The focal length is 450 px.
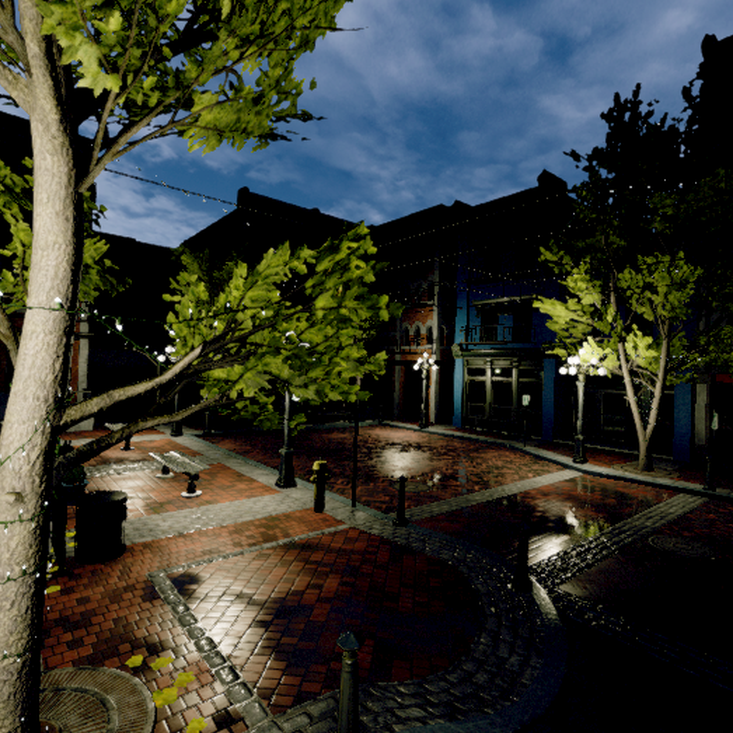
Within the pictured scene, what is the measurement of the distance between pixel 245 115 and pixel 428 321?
2210 cm

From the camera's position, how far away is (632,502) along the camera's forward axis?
10.3 metres

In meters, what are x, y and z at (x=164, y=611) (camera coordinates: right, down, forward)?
(-2.28, 2.79, 5.24)

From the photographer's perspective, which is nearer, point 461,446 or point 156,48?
point 156,48

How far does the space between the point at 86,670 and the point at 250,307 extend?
3761mm

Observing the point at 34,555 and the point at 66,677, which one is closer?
the point at 34,555

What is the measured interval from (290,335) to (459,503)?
25.5ft

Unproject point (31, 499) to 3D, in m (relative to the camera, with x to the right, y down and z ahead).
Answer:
(-2.13, 0.85, 2.99)

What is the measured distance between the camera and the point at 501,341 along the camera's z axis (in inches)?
768

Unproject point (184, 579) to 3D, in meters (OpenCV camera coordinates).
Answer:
(-2.36, 2.79, 6.01)

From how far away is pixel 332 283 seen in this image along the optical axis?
3.31 m

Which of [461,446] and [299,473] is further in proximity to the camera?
[461,446]

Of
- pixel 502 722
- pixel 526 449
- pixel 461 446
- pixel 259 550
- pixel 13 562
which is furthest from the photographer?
pixel 461 446

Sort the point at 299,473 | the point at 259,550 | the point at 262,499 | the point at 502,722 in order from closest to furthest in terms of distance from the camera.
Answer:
1. the point at 502,722
2. the point at 259,550
3. the point at 262,499
4. the point at 299,473

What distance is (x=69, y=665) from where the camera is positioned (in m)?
4.31

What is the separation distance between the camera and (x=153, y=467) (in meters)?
12.3

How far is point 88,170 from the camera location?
2.85 m

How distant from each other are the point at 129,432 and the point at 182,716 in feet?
7.70

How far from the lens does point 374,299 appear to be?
353cm

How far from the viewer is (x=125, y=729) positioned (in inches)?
138

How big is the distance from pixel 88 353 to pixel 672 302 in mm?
24288

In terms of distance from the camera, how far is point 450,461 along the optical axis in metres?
14.6

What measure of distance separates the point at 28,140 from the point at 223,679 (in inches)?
907
